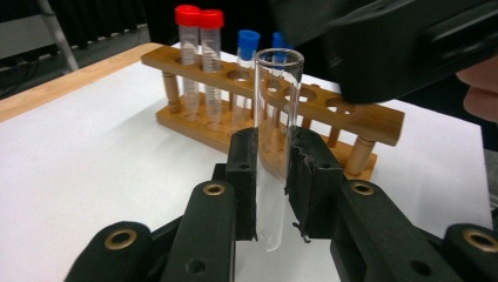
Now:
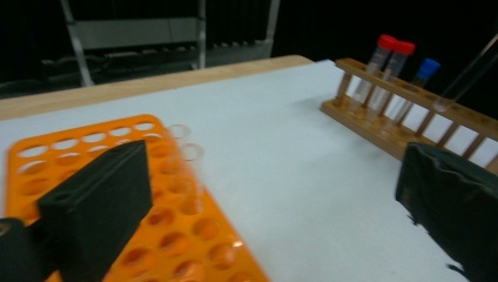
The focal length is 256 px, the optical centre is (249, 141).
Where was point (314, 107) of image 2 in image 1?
[152, 121]
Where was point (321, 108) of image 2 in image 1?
[158, 121]
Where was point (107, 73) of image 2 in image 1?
out of view
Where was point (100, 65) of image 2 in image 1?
out of view
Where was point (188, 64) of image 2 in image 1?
[59, 73]
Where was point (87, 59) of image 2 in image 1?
out of view
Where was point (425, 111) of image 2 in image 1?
hidden
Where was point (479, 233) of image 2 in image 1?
on the gripper
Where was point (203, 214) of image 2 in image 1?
out of view
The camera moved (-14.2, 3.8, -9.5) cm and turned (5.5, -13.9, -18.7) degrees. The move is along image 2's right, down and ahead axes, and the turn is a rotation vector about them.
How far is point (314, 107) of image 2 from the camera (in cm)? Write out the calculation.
Same point in image 1: (152, 121)
Lens distortion: small
Without the rotation = (152, 121) rotated by (-5.5, 13.9, 18.7) degrees = (224, 127)
Shift in x = 224 - 314 = -90 px
Pixels from centre = 224 - 249 = -25 px
Depth = (focal length * move right - pixels from centre * move ahead) / shift = (256 * (-14.2) - (-25) * (-9.5)) / (-90) = (-3635.2 - 237.5) / (-90) = -3872.7 / (-90) = 43.0 cm
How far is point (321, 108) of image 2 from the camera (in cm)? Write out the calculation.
Same point in image 1: (158, 121)
Lens distortion: small
Without the rotation = (158, 121) rotated by (-5.5, 13.9, 18.7) degrees = (230, 129)
Shift in x = 230 - 321 = -91 px
Pixels from centre = 230 - 249 = -19 px
Depth = (focal length * move right - pixels from centre * move ahead) / shift = (256 * (-14.2) - (-19) * (-9.5)) / (-91) = (-3635.2 - 180.5) / (-91) = -3815.7 / (-91) = 41.9 cm
